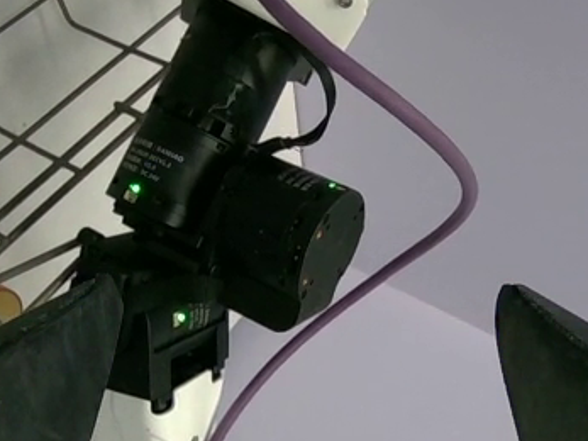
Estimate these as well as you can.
Depth to point column 463, row 58, please. (Unit: metres)
approx. 0.712 m
Depth to point column 97, row 318, please. (Unit: metres)
approx. 0.140 m
Depth to point column 258, row 114, please. (Unit: metres)
approx. 0.330 m
Depth to point column 170, row 209, please. (Unit: metres)
approx. 0.316 m
Depth to point column 268, row 414, please. (Unit: metres)
approx. 1.020 m
